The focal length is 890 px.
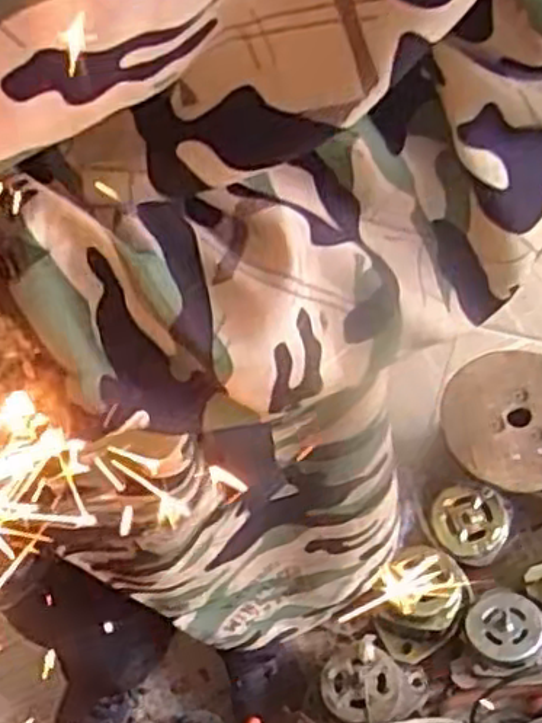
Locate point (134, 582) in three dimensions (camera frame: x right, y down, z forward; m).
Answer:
(-0.093, 0.152, 0.601)

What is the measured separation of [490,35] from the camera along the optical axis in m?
0.320

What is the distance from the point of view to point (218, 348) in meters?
0.326

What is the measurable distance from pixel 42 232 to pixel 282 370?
0.103 meters

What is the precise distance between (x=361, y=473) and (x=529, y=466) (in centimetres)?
72.2

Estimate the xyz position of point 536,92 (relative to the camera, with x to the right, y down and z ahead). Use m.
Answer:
(0.091, -0.089, 0.317)

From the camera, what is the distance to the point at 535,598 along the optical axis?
48.38 inches

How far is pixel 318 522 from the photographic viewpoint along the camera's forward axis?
2.194 ft

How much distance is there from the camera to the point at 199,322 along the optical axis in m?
0.321

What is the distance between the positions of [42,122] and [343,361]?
0.159 m

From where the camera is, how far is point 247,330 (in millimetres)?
324

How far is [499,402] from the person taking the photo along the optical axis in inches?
52.69

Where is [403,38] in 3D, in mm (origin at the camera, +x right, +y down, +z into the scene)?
(40, -91, 277)

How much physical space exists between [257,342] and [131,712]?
1097mm

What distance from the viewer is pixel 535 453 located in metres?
1.279

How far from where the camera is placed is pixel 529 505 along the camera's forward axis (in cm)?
141.9

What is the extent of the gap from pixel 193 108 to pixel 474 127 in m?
0.098
